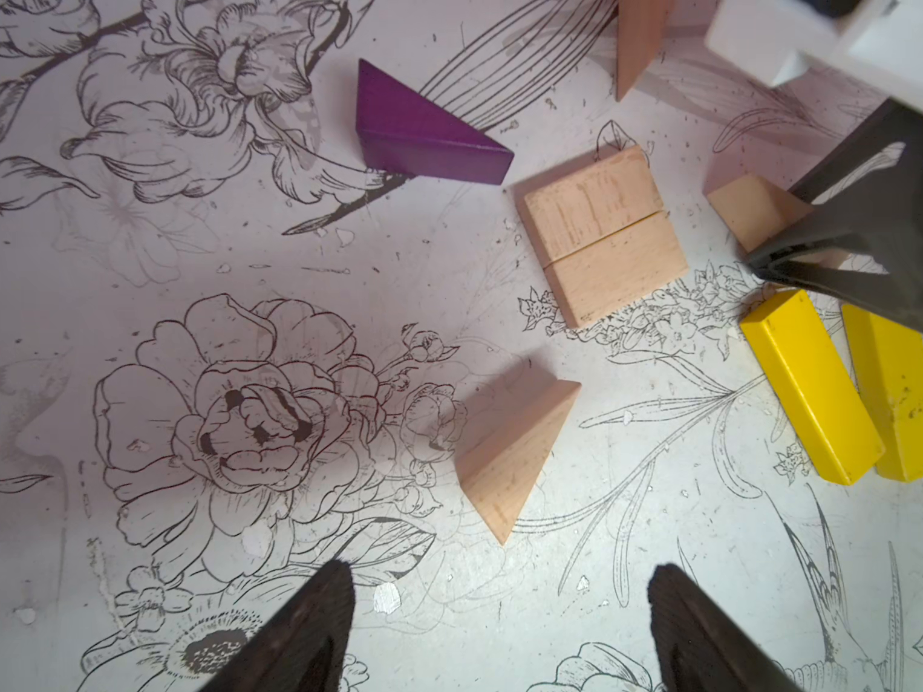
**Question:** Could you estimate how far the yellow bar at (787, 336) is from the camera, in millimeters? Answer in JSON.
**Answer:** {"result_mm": 195}

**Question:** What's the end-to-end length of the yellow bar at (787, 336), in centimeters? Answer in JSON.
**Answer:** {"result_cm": 9.5}

